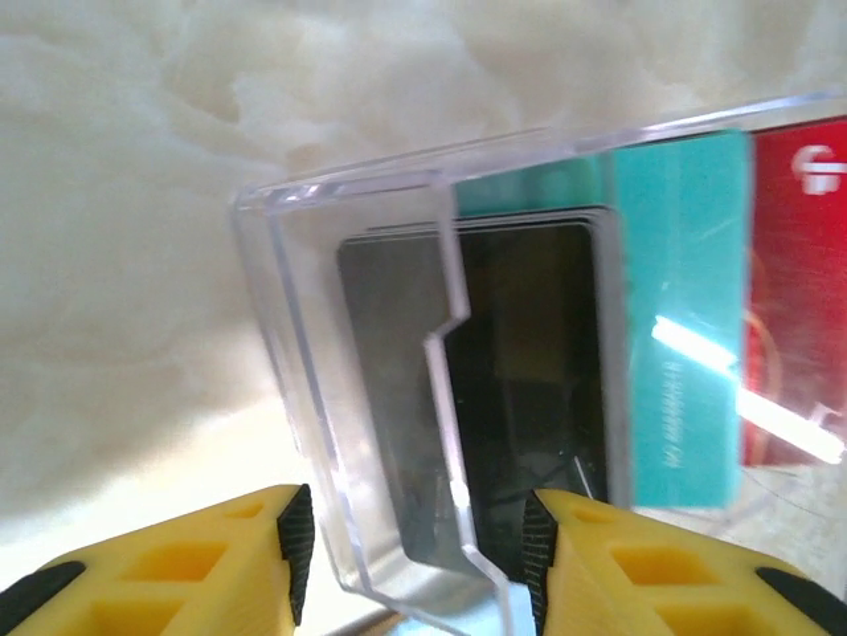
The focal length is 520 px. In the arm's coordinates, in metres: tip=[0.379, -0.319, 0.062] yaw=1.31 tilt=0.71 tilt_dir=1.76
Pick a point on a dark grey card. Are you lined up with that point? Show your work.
Dark grey card: pixel (530, 399)
Where the gripper would land if it went straight down: (315, 442)
Gap right in the picture ≈ 0.022 m
Gap up in the picture ≈ 0.018 m
Picture right, in the arm's axes = (cos(yaw), sin(yaw)) = (cos(1.31), sin(1.31)) = (0.258, 0.966)
Picture up, in the arm's axes = (-sin(yaw), cos(yaw)) = (-0.966, 0.258)
Move = gap right × picture right + gap up × picture up = 0.022 × (0.258, 0.966) + 0.018 × (-0.966, 0.258) = (-0.012, 0.026) m
Target = tip + move = (0.379, -0.319) + (-0.012, 0.026) = (0.367, -0.293) m
Length of the move = √((-0.012)² + 0.026²) = 0.029 m
Lined up (within 0.02 m)? 0.029 ≥ 0.02, so no
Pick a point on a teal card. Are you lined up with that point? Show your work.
Teal card: pixel (675, 333)
Where the gripper would land if it went straight down: (315, 442)
Gap right in the picture ≈ 0.058 m
Gap up in the picture ≈ 0.029 m
Picture right, in the arm's axes = (cos(yaw), sin(yaw)) = (cos(1.31), sin(1.31)) = (0.258, 0.966)
Picture up, in the arm's axes = (-sin(yaw), cos(yaw)) = (-0.966, 0.258)
Move = gap right × picture right + gap up × picture up = 0.058 × (0.258, 0.966) + 0.029 × (-0.966, 0.258) = (-0.013, 0.064) m
Target = tip + move = (0.379, -0.319) + (-0.013, 0.064) = (0.366, -0.255) m
Length of the move = √((-0.013)² + 0.064²) = 0.065 m
Lined up (within 0.02 m)? 0.065 ≥ 0.02, so no
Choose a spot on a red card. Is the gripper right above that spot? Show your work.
Red card: pixel (794, 265)
Where the gripper would land if it went straight down: (315, 442)
Gap right in the picture ≈ 0.089 m
Gap up in the picture ≈ 0.043 m
Picture right, in the arm's axes = (cos(yaw), sin(yaw)) = (cos(1.31), sin(1.31)) = (0.258, 0.966)
Picture up, in the arm's axes = (-sin(yaw), cos(yaw)) = (-0.966, 0.258)
Move = gap right × picture right + gap up × picture up = 0.089 × (0.258, 0.966) + 0.043 × (-0.966, 0.258) = (-0.019, 0.097) m
Target = tip + move = (0.379, -0.319) + (-0.019, 0.097) = (0.360, -0.222) m
Length of the move = √((-0.019)² + 0.097²) = 0.099 m
Lined up (within 0.02 m)? 0.099 ≥ 0.02, so no
